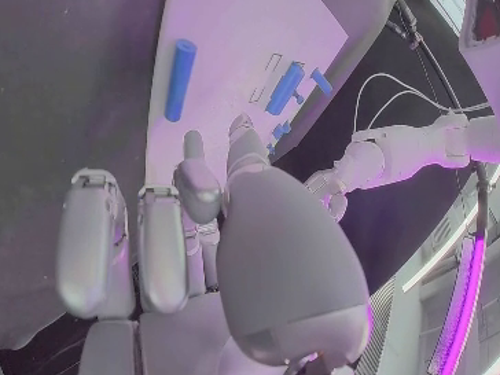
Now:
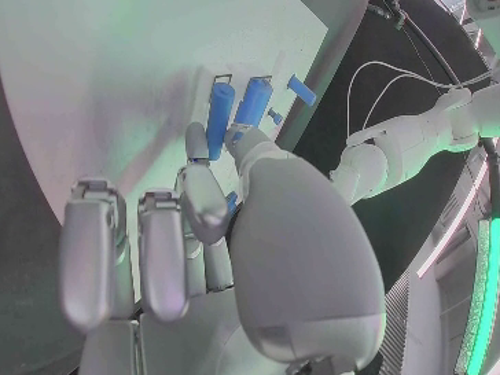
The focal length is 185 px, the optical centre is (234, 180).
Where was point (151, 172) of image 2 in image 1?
[215, 109]
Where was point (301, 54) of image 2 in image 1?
[324, 52]
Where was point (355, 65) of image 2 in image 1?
[367, 73]
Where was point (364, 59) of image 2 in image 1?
[376, 70]
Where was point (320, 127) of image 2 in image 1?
[329, 122]
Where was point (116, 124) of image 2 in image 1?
[213, 63]
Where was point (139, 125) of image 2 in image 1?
[223, 70]
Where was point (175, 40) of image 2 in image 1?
[258, 23]
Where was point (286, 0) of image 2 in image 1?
[322, 11]
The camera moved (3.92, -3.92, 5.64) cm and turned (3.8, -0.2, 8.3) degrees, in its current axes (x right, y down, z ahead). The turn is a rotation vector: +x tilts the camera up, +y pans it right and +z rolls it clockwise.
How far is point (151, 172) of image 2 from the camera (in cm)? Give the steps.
Same point in image 1: (215, 109)
Lens distortion: too large to triangulate
Depth by eye ≈ 14.0 cm
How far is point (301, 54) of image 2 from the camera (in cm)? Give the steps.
Same point in image 1: (324, 52)
Lens distortion: too large to triangulate
Depth by eye ≈ 23.3 cm
